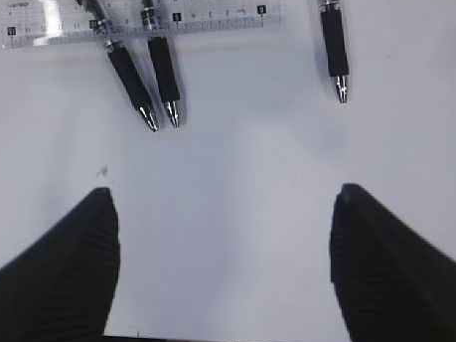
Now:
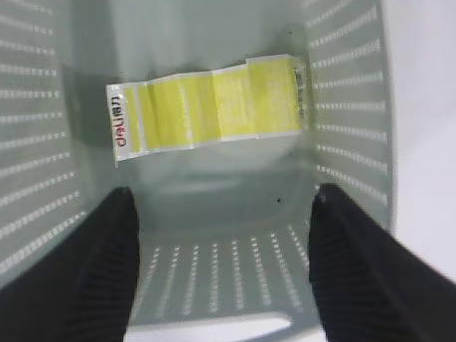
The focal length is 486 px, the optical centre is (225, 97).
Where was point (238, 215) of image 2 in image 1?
out of view
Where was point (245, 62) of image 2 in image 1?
out of view
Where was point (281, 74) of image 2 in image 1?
out of view
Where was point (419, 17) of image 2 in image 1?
out of view
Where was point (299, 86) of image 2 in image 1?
out of view
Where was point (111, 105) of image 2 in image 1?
out of view
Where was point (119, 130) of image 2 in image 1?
out of view
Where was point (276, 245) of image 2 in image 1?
out of view
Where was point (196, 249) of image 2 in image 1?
out of view
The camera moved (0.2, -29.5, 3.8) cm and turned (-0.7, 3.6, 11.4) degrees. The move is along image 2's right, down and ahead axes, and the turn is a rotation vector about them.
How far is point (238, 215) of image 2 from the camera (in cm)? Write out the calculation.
Match in image 1: out of view, so can't triangulate
Depth by eye ≈ 26.0 cm
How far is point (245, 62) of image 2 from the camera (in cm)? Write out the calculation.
Match in image 1: out of view, so can't triangulate
Depth by eye ≈ 25.8 cm
